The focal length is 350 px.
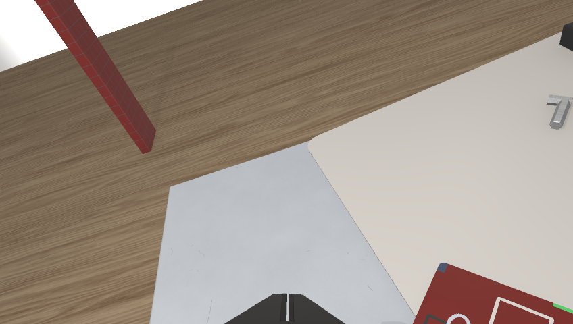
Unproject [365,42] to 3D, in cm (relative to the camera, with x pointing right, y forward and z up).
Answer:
(48.1, 213.8, 72.6)

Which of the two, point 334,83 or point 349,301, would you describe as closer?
point 349,301

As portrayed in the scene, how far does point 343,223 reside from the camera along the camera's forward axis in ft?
0.878

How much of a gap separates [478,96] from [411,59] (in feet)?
5.402

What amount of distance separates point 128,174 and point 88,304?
70.8 cm

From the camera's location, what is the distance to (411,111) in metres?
0.344

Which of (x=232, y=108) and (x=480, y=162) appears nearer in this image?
(x=480, y=162)

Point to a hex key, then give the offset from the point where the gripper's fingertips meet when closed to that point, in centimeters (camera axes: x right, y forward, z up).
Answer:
[560,109], offset (21.7, 12.6, 10.2)

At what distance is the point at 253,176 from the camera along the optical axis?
0.339m

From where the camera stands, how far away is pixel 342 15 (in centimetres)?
257.2

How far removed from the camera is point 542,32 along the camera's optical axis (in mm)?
1690

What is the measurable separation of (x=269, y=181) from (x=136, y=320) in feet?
3.378

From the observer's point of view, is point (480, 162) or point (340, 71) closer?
point (480, 162)

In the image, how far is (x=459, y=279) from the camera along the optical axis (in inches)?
8.29

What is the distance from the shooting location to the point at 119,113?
67.38 inches

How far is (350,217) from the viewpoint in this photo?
10.65 inches

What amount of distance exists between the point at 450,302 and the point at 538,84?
0.772 feet

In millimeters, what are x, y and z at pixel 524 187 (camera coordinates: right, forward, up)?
(166, 246, -18)
